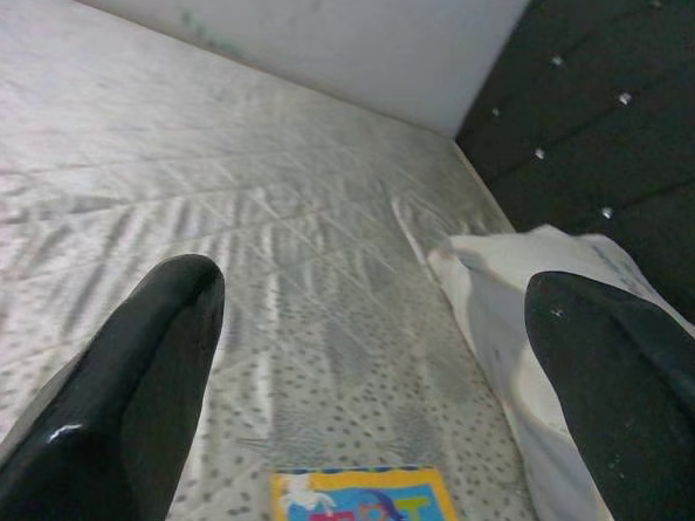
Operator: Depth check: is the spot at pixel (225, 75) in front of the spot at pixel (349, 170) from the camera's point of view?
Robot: no
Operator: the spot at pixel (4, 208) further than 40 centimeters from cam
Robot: yes
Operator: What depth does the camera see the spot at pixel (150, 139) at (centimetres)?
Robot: 81 centimeters
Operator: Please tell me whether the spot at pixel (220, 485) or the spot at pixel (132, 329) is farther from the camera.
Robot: the spot at pixel (220, 485)
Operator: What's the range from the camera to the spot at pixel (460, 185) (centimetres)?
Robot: 124 centimeters
